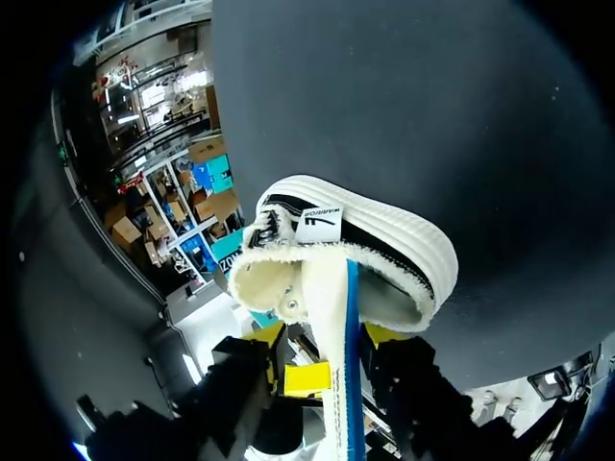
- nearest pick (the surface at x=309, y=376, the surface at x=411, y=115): The surface at x=411, y=115.
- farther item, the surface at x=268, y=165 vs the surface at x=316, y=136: The surface at x=268, y=165.
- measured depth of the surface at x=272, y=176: 29.8 cm.
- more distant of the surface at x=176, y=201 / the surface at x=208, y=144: The surface at x=176, y=201.
